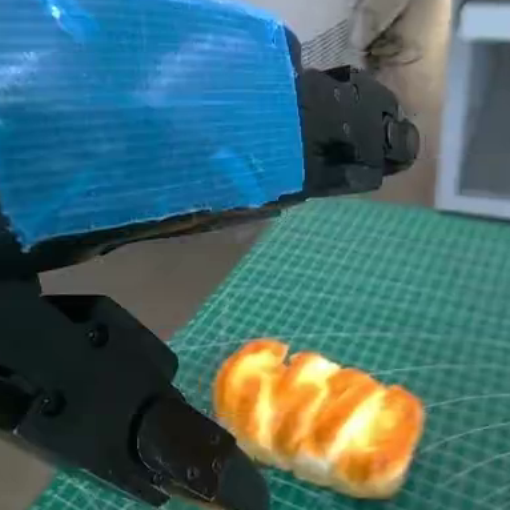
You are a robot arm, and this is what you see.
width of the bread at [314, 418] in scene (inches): 2
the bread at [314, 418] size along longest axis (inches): 4
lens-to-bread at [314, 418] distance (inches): 10
